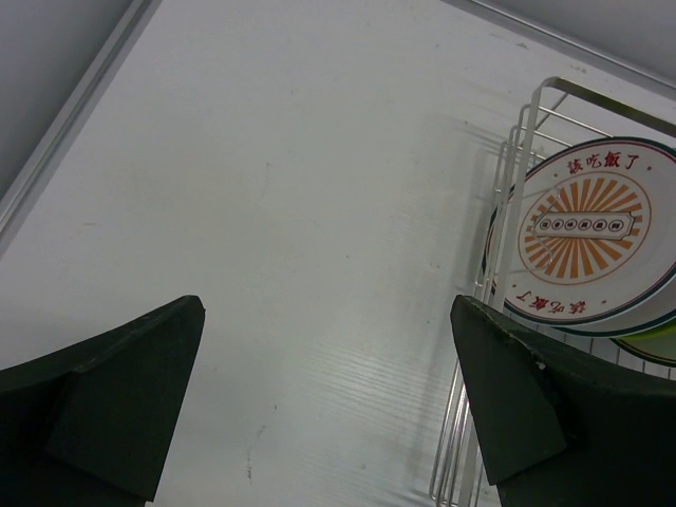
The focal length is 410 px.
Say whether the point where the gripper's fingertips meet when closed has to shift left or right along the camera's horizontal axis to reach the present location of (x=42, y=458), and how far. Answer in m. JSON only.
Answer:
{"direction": "left", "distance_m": 0.046}

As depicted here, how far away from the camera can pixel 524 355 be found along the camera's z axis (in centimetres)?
9.1

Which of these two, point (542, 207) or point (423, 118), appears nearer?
point (542, 207)

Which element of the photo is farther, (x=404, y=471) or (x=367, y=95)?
(x=367, y=95)

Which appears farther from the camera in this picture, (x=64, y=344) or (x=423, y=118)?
(x=423, y=118)

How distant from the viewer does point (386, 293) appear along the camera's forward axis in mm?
399

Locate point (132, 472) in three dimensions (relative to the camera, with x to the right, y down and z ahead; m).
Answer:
(-0.051, 0.052, 0.100)

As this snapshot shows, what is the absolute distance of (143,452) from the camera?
0.106m

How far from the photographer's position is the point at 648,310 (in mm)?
291

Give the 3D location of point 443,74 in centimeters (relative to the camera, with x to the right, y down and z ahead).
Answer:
(12.1, -21.9, 48.7)

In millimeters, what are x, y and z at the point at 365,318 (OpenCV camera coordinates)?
(24, 56, 389)

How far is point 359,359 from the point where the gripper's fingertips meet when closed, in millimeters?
241

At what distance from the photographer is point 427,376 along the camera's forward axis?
0.384m

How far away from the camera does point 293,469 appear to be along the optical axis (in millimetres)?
343

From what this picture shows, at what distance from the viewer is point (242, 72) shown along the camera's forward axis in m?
0.441

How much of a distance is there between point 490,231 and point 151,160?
347 mm

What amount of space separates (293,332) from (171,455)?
13.9 centimetres

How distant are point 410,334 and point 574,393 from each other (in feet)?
1.069

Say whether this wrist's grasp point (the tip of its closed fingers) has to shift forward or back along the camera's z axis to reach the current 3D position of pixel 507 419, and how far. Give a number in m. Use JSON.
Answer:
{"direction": "back", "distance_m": 0.050}

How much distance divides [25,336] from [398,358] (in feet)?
1.045

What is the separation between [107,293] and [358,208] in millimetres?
244

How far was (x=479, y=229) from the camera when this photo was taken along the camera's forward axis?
0.436 m

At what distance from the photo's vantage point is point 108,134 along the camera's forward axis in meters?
0.397

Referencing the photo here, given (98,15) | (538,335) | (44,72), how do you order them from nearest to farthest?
(538,335) < (44,72) < (98,15)

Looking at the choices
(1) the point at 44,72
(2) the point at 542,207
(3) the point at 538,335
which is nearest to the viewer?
(3) the point at 538,335

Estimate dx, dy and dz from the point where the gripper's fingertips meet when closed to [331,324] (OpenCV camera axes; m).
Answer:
(-0.003, 0.044, 0.233)

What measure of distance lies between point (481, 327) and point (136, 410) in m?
0.094
